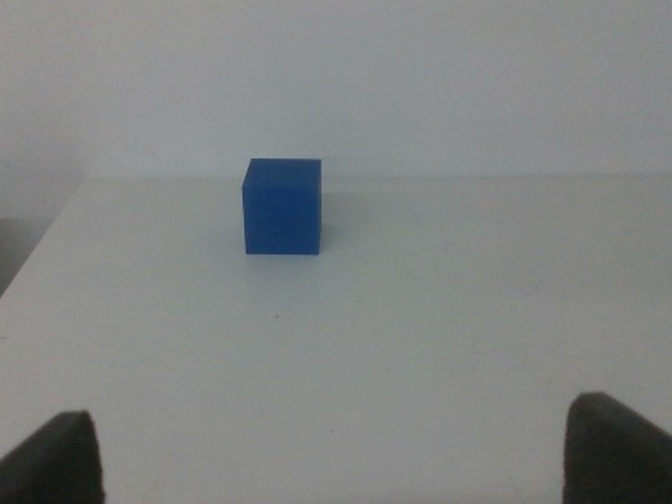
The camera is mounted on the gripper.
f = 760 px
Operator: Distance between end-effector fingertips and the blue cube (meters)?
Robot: Approximately 0.400 m.
